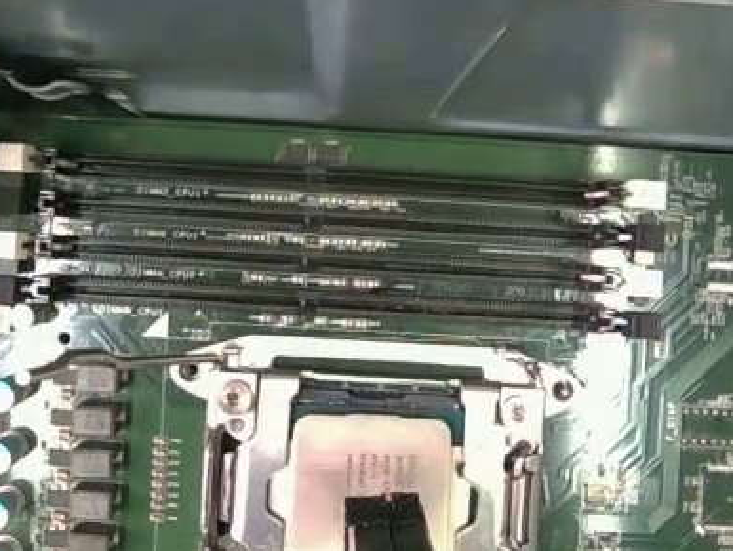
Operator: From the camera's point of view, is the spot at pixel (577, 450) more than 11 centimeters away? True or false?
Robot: true
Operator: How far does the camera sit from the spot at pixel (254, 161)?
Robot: Approximately 18.7 centimeters.
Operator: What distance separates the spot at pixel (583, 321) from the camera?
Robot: Somewhere near 19.2 centimeters.
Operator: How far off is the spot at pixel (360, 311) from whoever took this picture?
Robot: Its depth is about 19.0 centimeters.
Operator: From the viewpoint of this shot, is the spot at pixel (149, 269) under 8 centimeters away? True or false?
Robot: false
